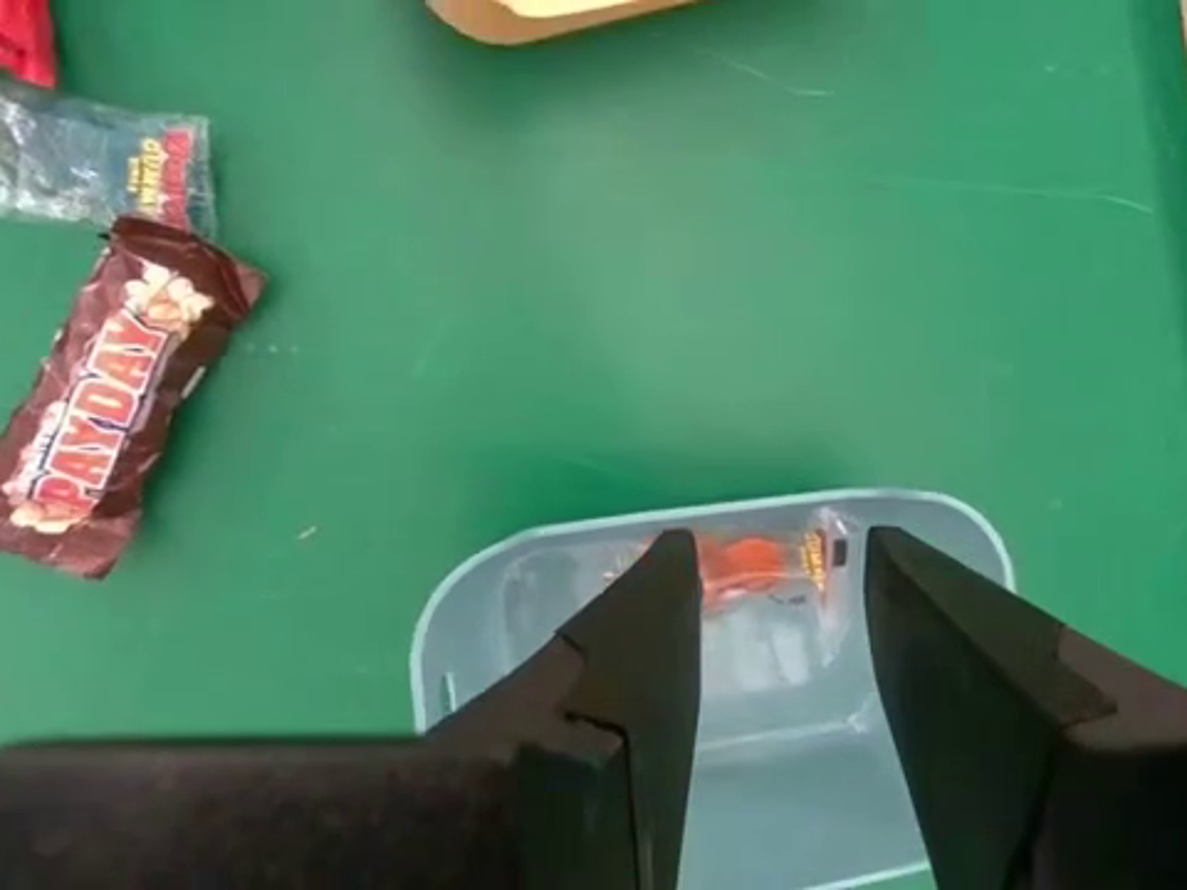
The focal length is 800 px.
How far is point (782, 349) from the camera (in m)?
0.257
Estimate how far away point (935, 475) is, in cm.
27.0
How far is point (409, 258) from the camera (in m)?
0.235
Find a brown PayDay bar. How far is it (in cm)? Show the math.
Pixel: (40, 503)
Opposite edges: (10, 553), (211, 247)
Apparent span = √((211 - 10)² + (553 - 247)²) = 366 px
True span ≈ 9.6 cm
Distance = focal length · true span / apparent span = 800 · 9.6 / 366 = 21.0 cm
